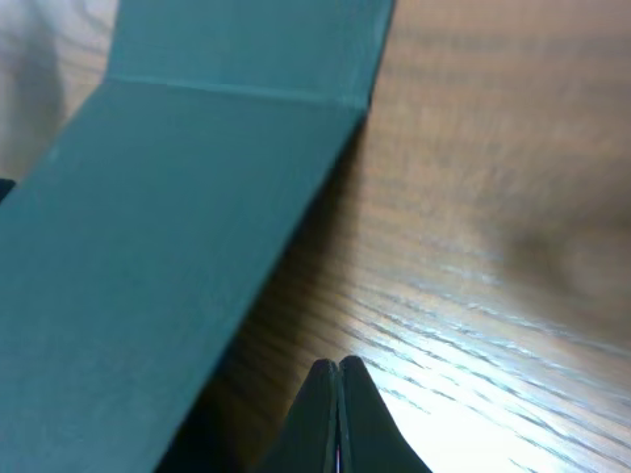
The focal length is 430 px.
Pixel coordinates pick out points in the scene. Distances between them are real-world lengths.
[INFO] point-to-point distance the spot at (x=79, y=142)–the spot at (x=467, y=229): 8.6 inches
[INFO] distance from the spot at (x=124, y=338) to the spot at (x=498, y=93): 5.9 inches
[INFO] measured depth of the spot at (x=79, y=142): 9.6 inches
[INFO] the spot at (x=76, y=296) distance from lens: 7.0 inches
